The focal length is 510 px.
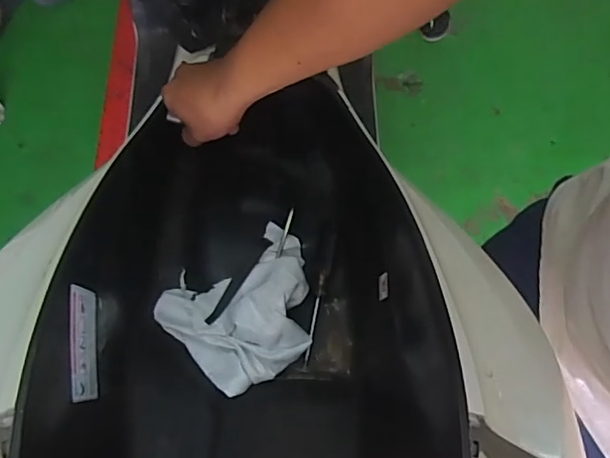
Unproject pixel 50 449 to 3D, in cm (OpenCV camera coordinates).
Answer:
(-23.9, 20.7, 46.7)

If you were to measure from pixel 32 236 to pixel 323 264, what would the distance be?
0.339m

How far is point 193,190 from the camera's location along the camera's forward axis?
0.659 meters

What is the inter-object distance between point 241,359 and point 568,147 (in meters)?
1.177

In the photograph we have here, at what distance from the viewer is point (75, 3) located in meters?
1.485

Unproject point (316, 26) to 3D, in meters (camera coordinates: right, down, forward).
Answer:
(0.008, -0.147, 0.373)

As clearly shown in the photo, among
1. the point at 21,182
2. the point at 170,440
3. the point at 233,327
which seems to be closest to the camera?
the point at 170,440

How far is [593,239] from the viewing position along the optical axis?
38.0 centimetres

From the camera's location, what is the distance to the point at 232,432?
20.70 inches

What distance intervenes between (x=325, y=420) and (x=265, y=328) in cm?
12.3

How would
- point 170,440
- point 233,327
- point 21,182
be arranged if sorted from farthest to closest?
point 21,182, point 233,327, point 170,440

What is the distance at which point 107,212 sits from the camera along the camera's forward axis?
61.9 centimetres

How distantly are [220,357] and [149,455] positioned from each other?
128 millimetres

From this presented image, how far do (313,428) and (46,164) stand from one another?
45.12 inches

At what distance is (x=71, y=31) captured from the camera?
4.833 ft

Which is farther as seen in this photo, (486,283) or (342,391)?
(342,391)

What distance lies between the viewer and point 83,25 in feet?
4.904

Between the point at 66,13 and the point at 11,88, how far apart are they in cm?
28.3

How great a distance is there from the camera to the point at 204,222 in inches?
25.51

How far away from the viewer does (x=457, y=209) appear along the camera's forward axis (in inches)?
58.78

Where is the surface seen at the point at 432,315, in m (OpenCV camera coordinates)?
(0.159, 0.108, 0.650)

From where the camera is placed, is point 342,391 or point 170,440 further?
point 342,391

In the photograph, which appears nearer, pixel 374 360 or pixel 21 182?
pixel 374 360
